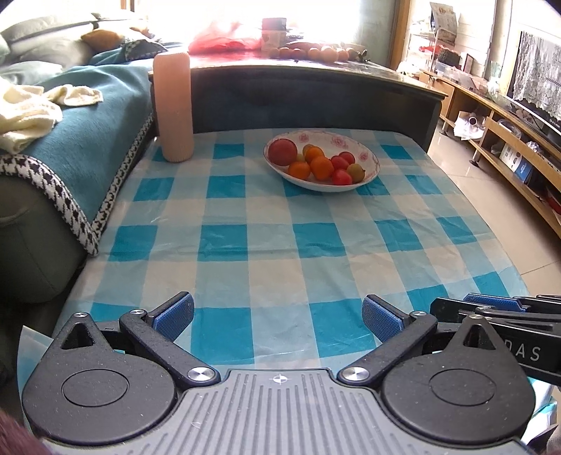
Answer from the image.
> If the robot clears objects from right to left in the image, which does it pick first, the teal throw or the tall pink ribbed cylinder located at (174, 105)?
the tall pink ribbed cylinder
> If the arm swaps the places of the teal throw and the tall pink ribbed cylinder located at (174, 105), which way does the teal throw travel in the image, right or left?
right
> If a photographer sorted just the teal throw and the tall pink ribbed cylinder located at (174, 105) into near and far layers, would the teal throw go in the background or the foreground?
the foreground
